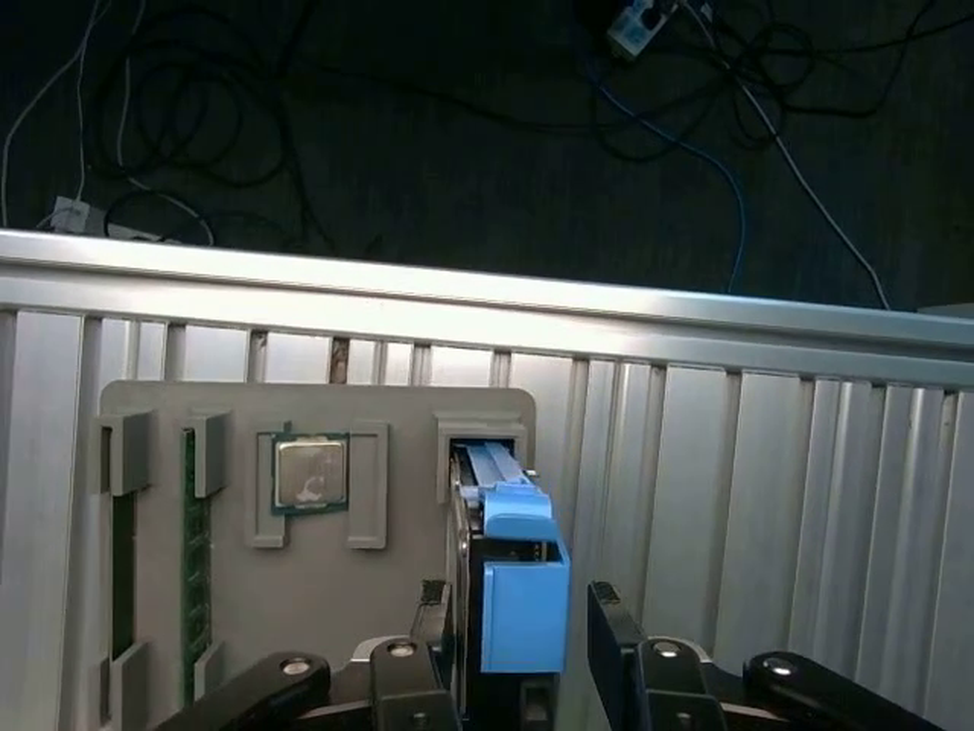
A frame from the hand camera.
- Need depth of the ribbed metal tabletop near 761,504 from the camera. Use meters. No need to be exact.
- 0.30 meters
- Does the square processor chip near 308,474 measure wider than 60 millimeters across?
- No
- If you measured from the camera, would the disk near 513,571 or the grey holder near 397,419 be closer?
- The disk
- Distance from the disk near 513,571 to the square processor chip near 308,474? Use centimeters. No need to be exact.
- 16 centimeters
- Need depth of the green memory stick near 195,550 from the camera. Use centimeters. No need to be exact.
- 27 centimeters
